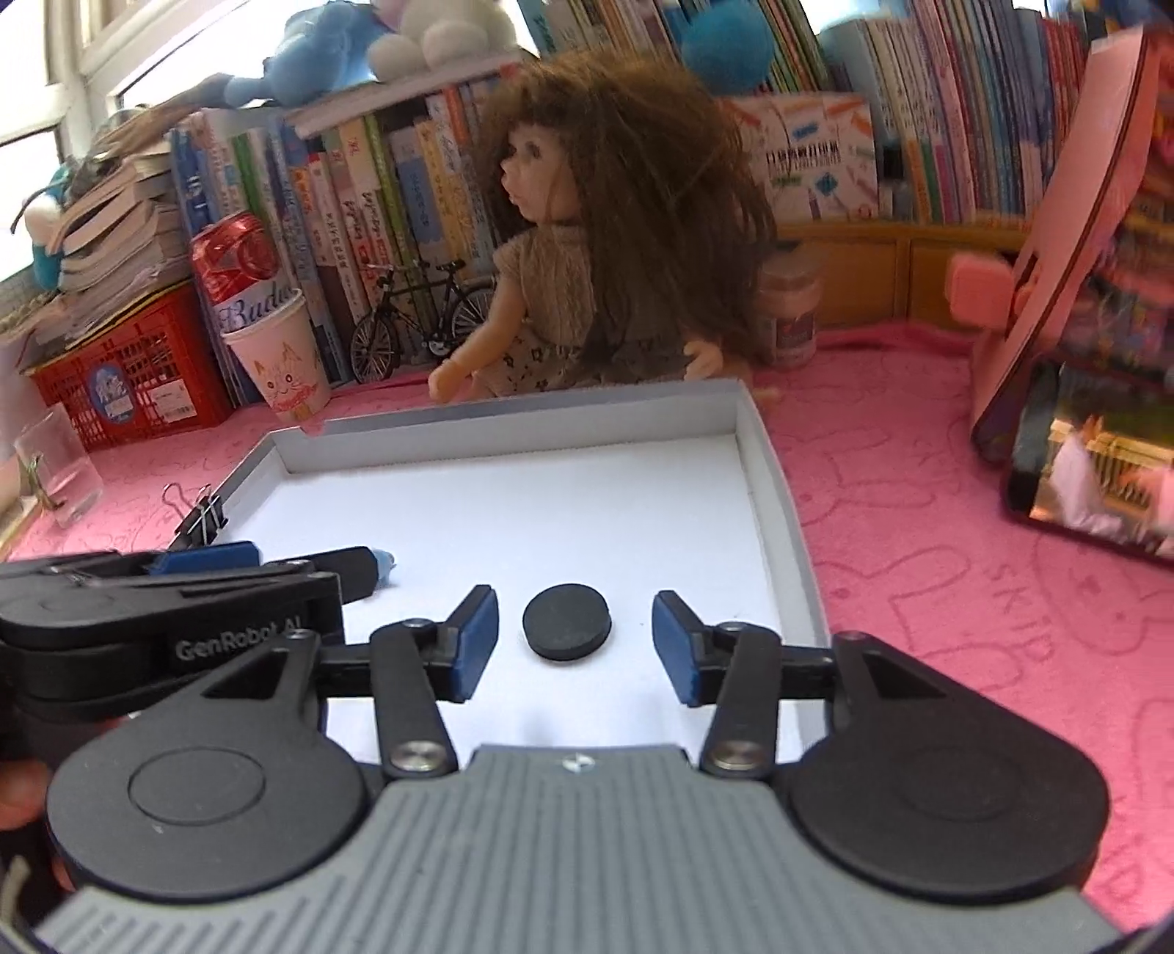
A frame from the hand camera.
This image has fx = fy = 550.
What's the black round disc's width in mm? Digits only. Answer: 33
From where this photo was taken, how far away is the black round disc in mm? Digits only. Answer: 201
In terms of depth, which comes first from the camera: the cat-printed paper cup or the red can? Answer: red can
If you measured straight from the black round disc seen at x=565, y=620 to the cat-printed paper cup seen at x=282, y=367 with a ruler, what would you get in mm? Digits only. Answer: 334
